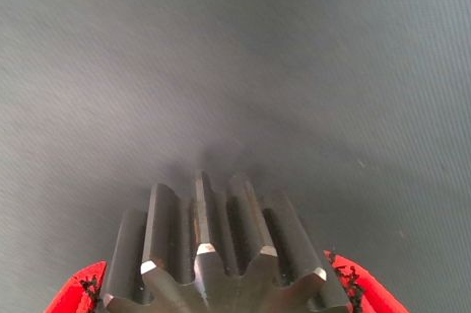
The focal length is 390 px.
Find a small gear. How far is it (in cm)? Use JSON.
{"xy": [225, 310], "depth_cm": 6.9}
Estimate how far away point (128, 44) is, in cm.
9.2
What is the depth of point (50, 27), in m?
0.089
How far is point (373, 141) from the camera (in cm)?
10.9
